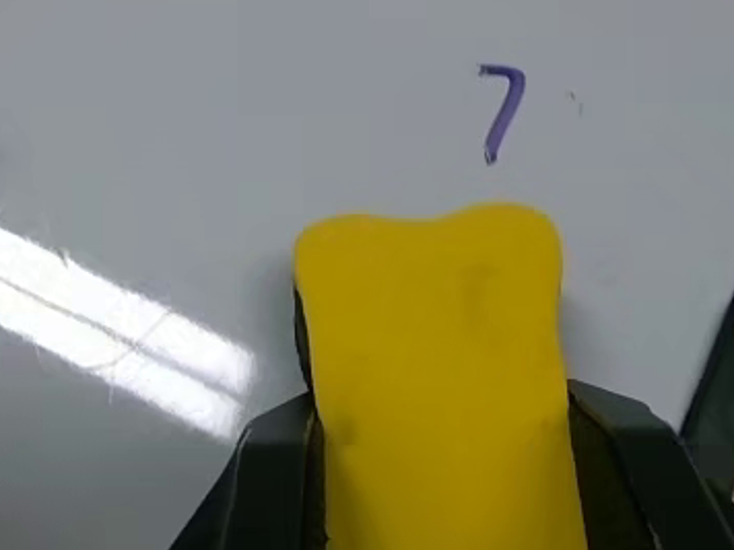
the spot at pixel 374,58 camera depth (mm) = 136
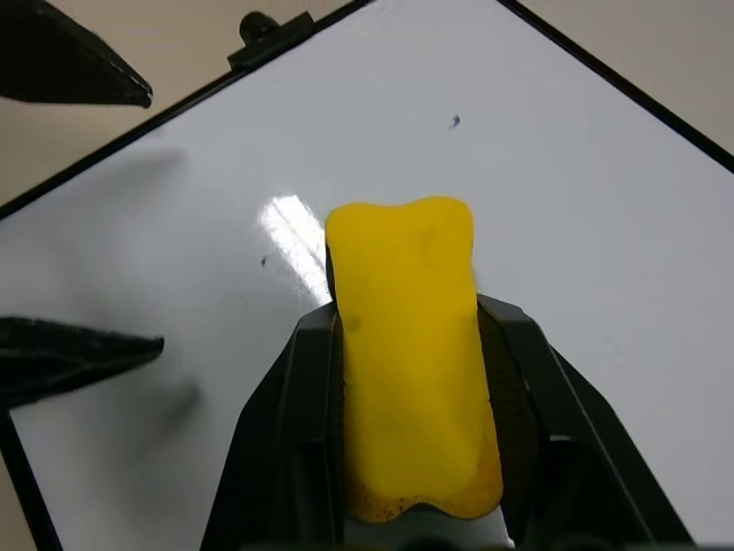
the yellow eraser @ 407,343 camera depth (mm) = 86
